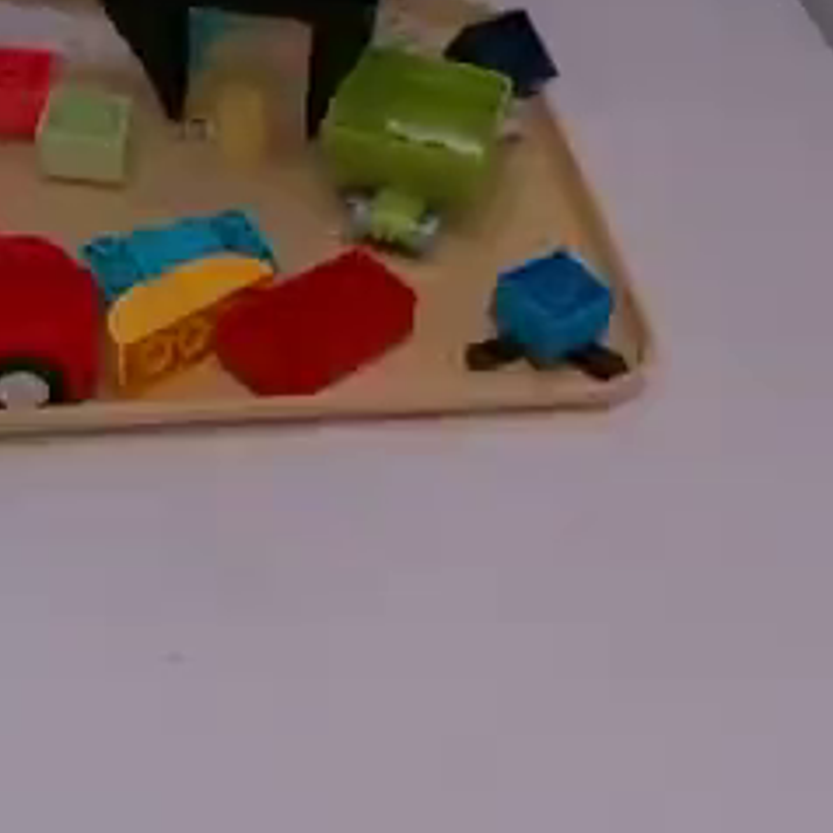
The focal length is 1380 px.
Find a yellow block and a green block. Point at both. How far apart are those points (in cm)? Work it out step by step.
Yellow block: pixel (166, 316), depth: about 44.6 cm
Green block: pixel (85, 124), depth: about 52.8 cm
Difference in the image plane: about 9.6 cm
Depth difference = 52.8 - 44.6 = 8.2 cm
Distance = sqrt(difference in the image plane^2 + depth difference^2) = sqrt(9.6^2 + 8.2^2) = 12.6 cm
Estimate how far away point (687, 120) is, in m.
0.633
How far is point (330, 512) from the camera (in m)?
0.443
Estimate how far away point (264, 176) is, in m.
0.552
